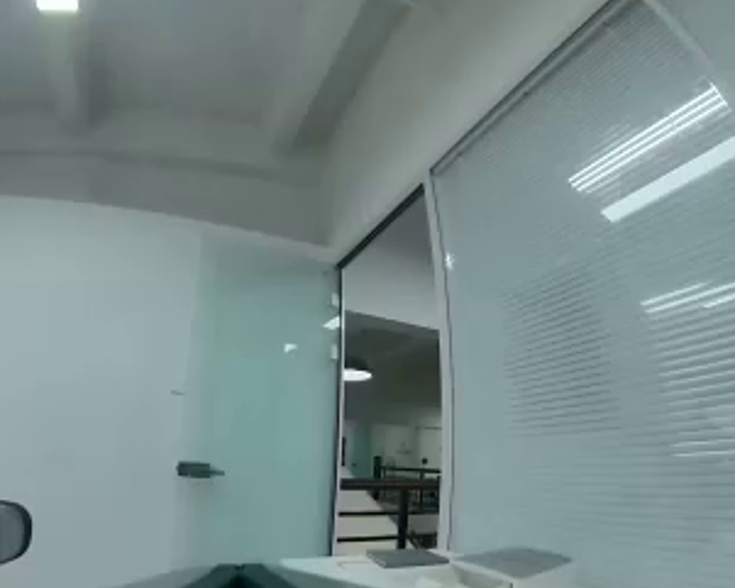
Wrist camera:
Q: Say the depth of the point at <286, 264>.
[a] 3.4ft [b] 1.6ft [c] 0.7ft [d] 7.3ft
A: [d]
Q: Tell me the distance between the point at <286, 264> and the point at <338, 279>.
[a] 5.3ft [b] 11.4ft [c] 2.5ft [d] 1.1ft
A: [d]
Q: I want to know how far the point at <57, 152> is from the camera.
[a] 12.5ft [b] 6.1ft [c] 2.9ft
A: [b]
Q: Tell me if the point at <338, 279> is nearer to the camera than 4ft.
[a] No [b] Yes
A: [a]
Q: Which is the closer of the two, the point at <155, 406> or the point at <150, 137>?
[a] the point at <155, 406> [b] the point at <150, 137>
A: [a]
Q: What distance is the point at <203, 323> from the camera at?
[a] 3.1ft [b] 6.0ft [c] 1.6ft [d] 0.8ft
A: [b]
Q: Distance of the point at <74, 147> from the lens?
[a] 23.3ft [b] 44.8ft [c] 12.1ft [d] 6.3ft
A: [d]
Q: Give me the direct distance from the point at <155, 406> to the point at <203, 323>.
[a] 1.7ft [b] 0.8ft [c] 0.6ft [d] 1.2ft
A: [a]
